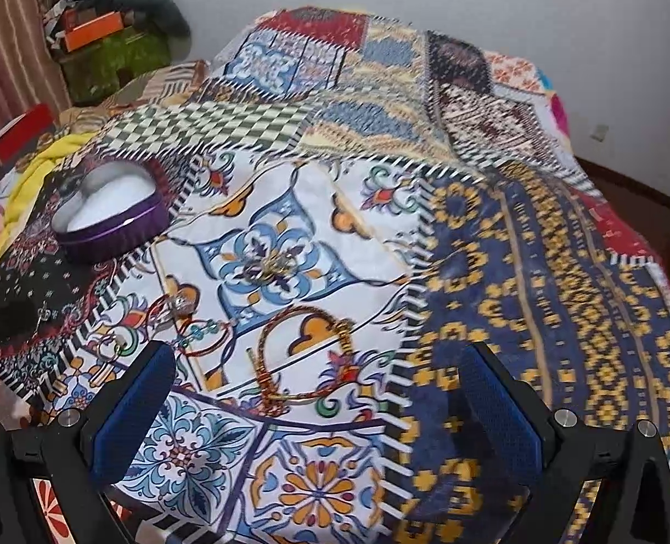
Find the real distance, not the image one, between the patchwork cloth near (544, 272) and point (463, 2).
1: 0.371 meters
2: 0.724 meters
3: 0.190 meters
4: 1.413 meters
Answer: 4
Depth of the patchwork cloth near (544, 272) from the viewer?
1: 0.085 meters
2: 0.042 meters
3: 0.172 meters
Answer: 3
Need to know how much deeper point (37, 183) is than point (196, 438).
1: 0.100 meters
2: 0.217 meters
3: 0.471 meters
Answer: 2
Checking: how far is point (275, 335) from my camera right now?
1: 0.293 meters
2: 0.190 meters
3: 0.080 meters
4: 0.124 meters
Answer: 2
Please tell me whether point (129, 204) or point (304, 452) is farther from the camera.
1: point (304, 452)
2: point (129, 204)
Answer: 2
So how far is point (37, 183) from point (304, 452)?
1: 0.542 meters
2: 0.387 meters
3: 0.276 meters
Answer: 1
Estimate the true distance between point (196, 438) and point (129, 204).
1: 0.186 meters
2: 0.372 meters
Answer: 1
